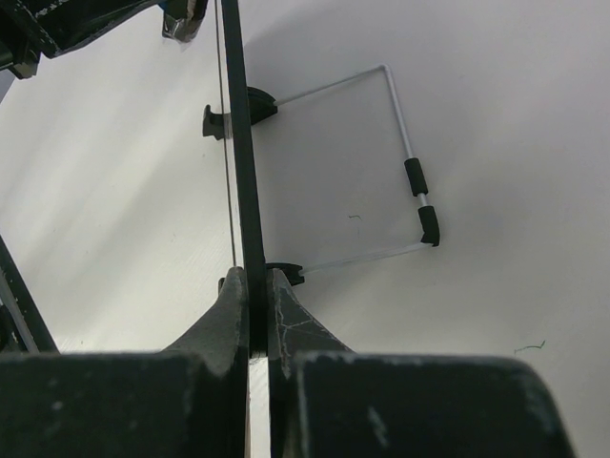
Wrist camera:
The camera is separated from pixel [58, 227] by 47 cm.
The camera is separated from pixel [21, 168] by 53 cm.
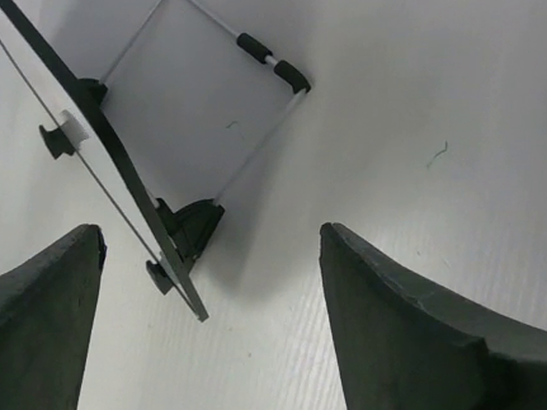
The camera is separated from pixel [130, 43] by 41 cm.
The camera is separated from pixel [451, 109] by 30 cm.
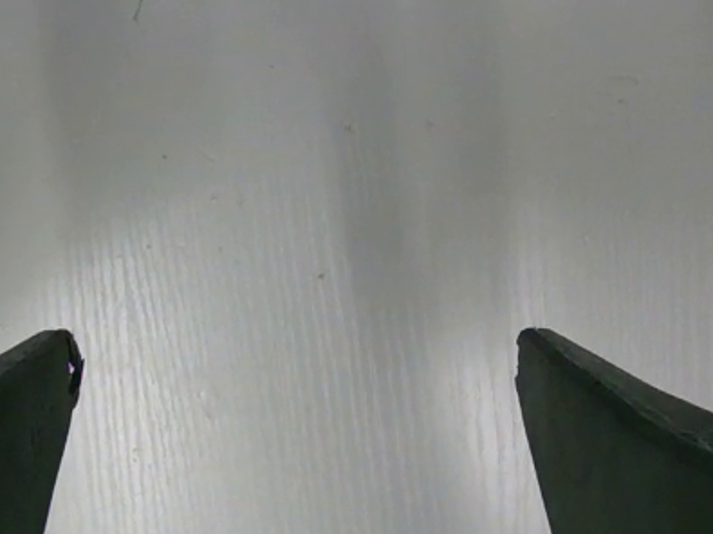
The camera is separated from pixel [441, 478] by 27 cm.
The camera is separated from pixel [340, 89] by 26 cm.
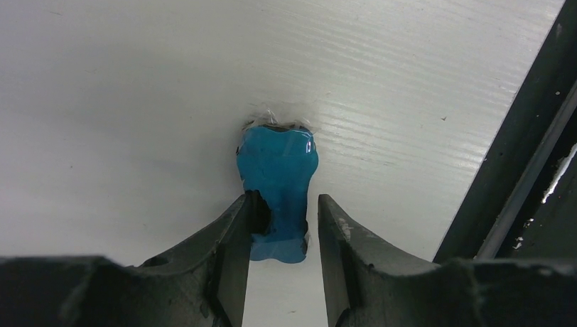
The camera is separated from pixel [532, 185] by 18 cm.
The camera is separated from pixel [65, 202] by 16 cm.
